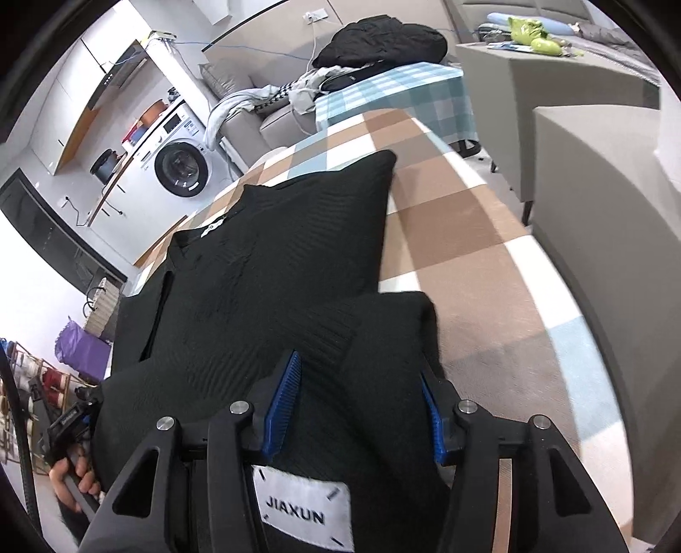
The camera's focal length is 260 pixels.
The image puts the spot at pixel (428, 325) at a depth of 13.4 centimeters.
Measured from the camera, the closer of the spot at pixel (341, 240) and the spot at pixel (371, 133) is the spot at pixel (341, 240).
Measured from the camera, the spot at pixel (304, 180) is 29.6 centimeters away.
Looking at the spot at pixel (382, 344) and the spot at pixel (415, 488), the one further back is the spot at pixel (382, 344).
